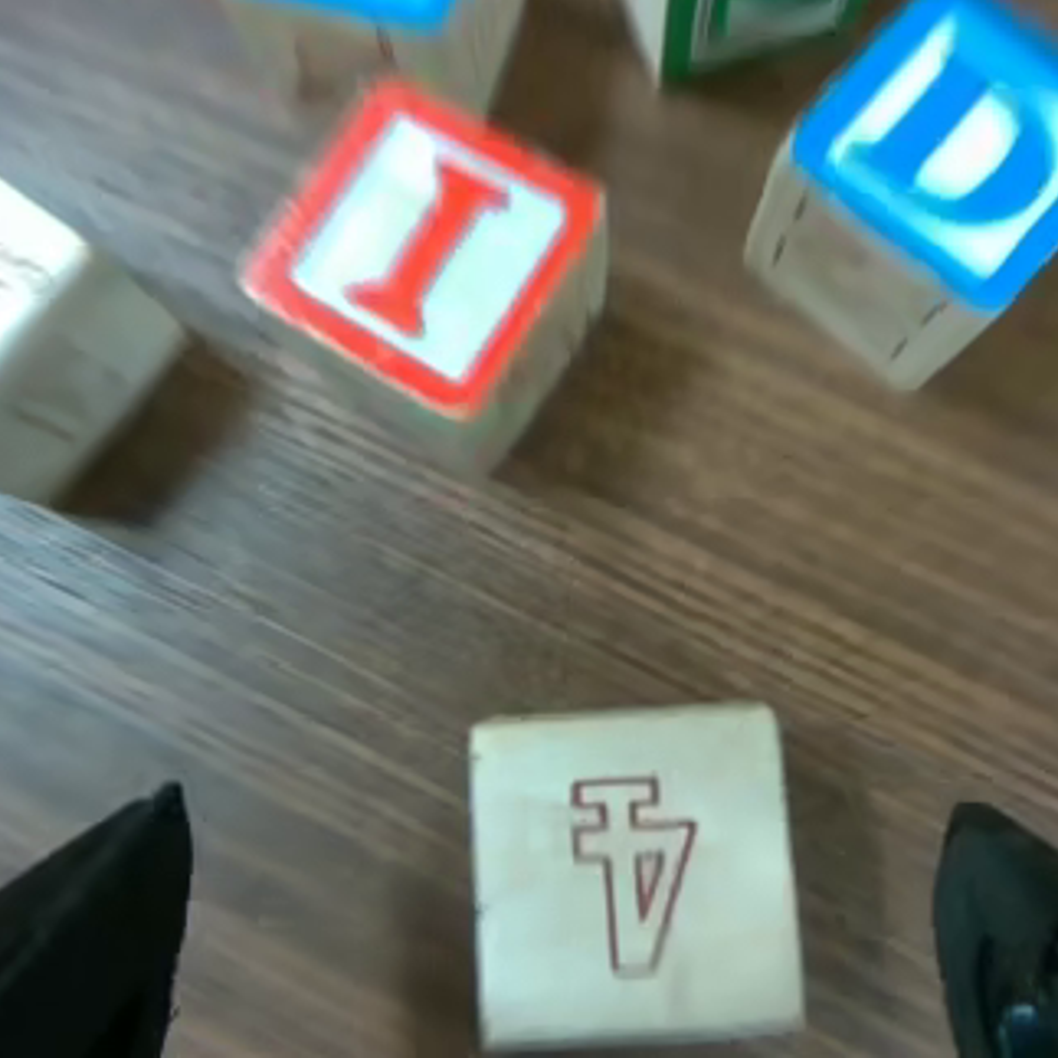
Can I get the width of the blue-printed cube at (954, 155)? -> 4.1 cm
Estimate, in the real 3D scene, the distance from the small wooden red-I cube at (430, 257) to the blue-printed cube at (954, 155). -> 5.7 cm
